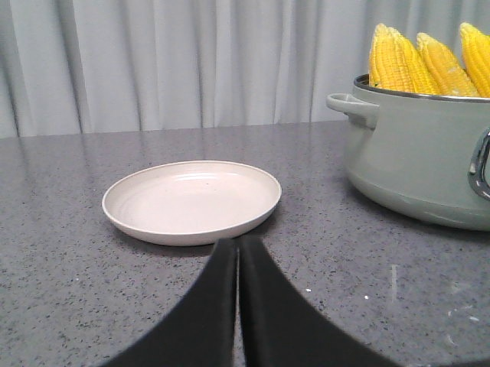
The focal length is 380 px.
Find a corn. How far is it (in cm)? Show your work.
Position in the image: (439, 59)
Endpoints: (432, 75), (456, 59)
Size in the image = √((456 - 432)² + (75 - 59)²) = 29 px
Actual size ≈ 3.7 cm
Depth = focal length × actual size / size in the image = 380 × 3.7 / 29 = 48.5 cm
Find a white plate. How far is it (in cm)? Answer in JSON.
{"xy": [193, 202], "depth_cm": 45.0}
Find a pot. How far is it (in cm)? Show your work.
Position in the image: (417, 148)
Endpoints: (399, 211), (421, 94)
Size in the image = √((421 - 399)² + (211 - 94)²) = 119 px
Actual size ≈ 12.1 cm
Depth = focal length × actual size / size in the image = 380 × 12.1 / 119 = 38.6 cm
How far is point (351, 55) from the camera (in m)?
0.811
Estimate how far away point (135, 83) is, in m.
0.797
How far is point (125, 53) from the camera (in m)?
0.767
